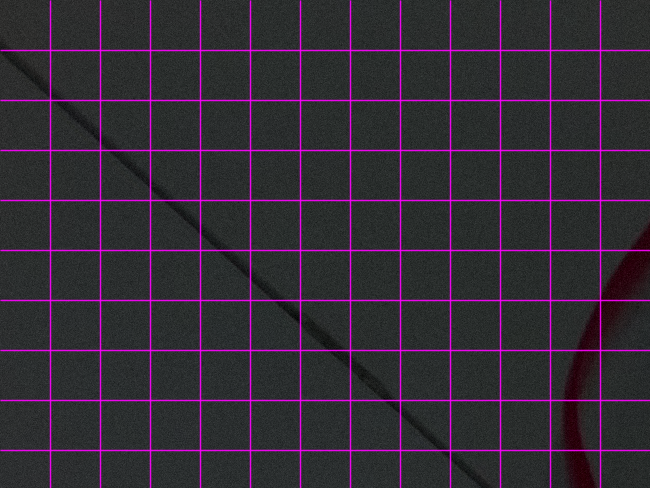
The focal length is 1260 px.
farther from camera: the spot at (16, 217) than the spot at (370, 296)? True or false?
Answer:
False
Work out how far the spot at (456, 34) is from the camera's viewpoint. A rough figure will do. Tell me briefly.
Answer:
50 centimeters, roughly.
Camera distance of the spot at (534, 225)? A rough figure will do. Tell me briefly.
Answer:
The depth is 52 centimeters.
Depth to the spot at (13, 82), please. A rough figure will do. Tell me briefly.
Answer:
About 38 centimeters from the camera.
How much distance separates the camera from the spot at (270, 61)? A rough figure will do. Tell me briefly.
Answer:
Depth: 44 centimeters.
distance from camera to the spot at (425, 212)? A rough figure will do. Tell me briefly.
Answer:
That's 49 centimeters.
